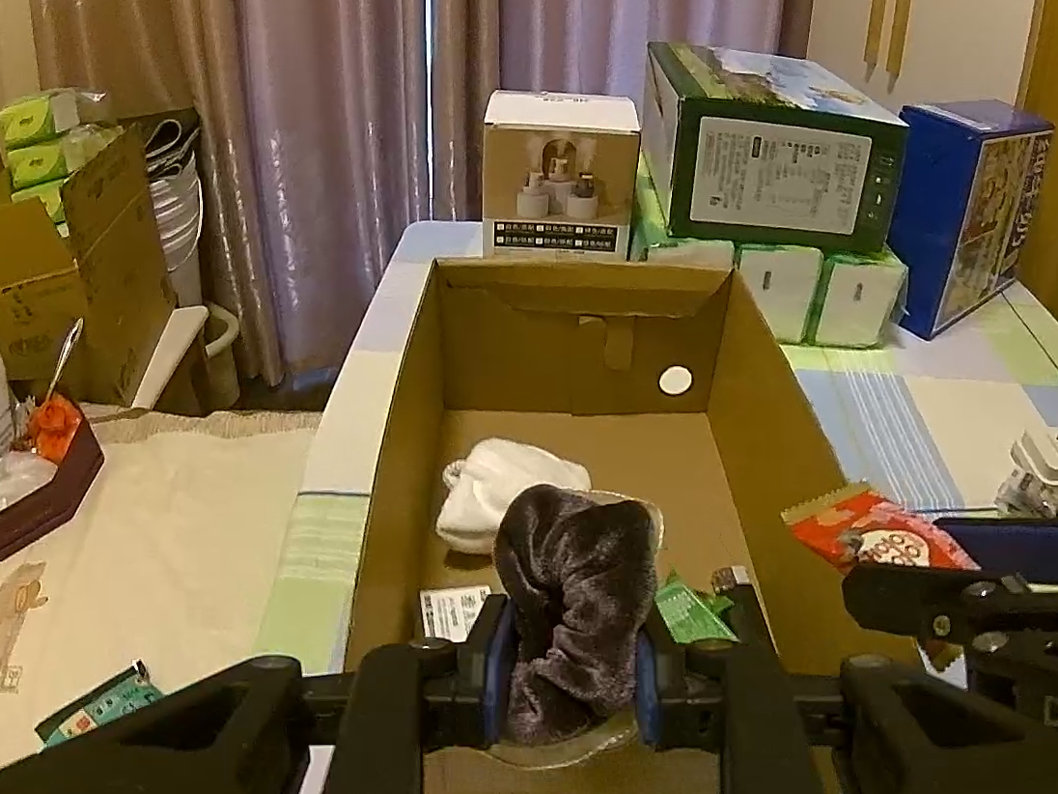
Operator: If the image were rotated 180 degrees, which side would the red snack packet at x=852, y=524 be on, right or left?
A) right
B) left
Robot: B)
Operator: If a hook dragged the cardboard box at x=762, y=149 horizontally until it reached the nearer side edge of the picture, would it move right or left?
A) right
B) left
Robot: A)
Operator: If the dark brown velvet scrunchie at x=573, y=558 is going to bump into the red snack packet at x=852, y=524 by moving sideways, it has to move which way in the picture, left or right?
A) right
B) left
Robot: A)
